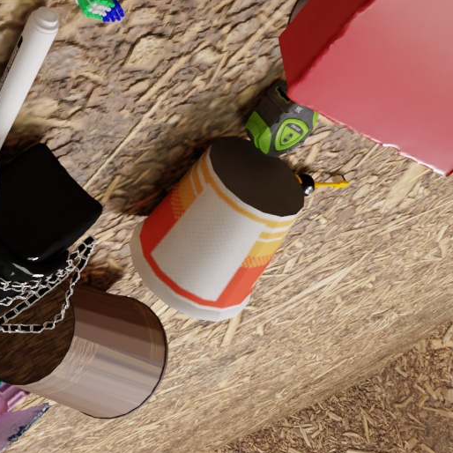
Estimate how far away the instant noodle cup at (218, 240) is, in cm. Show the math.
Edges: (258, 149), (168, 305)
Real size ≈ 15.9 cm
Size in pixels = sqrt((258 - 168)^2 + (305 - 149)^2) = 180 px
Focal length ≈ 810 px
Depth = focal length * real size / size in pixels = 810 * 15.9 / 180 = 71.5 cm
